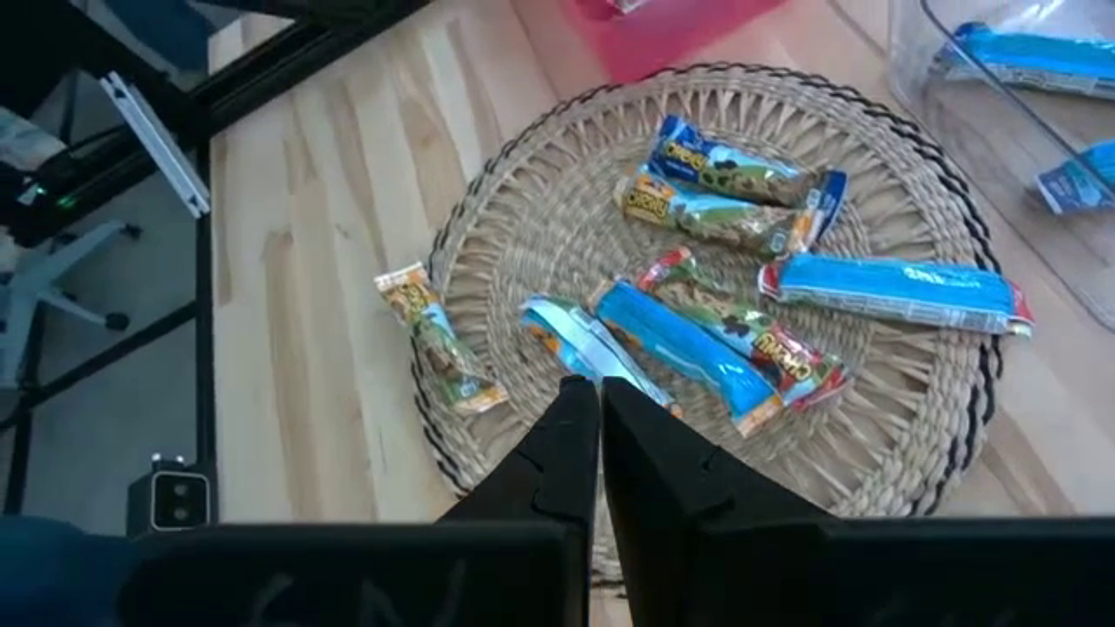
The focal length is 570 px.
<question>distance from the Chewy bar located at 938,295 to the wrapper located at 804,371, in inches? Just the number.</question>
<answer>3.2</answer>
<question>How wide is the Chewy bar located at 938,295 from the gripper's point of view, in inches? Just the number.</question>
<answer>1.3</answer>
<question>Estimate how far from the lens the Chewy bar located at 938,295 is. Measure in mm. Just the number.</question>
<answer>293</answer>
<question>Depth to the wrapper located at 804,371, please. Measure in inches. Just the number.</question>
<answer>11.6</answer>
